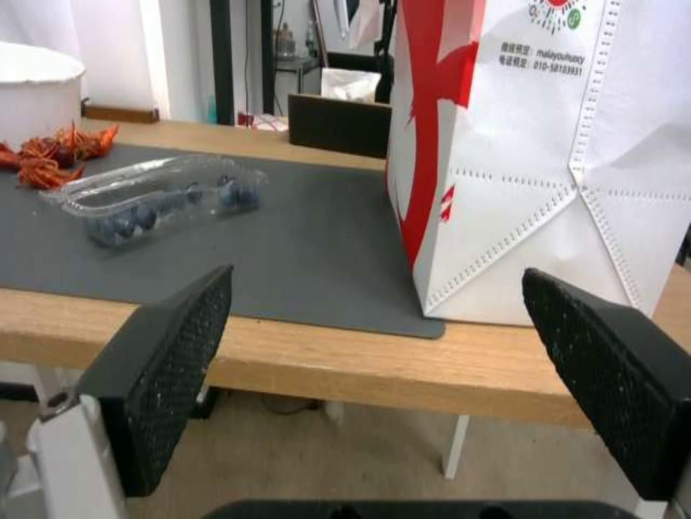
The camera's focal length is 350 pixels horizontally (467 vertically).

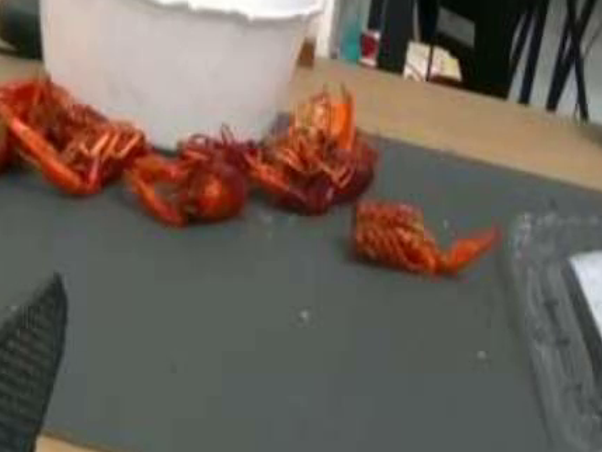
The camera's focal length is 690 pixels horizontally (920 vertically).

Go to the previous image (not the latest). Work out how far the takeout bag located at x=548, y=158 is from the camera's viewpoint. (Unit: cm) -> 24.6
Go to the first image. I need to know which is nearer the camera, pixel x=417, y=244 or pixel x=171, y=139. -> pixel x=417, y=244
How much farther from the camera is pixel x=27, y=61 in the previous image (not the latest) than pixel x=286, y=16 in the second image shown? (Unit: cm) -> 17.3
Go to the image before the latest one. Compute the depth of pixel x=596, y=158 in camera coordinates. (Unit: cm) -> 24.6
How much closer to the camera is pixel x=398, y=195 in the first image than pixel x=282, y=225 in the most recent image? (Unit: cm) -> 5.7
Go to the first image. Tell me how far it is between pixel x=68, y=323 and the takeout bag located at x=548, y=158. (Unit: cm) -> 36.6
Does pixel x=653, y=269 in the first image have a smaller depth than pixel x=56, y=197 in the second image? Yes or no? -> yes
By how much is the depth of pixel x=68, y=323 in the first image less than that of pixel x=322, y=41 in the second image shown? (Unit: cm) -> 55.8
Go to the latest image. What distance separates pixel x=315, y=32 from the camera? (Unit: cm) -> 79.0
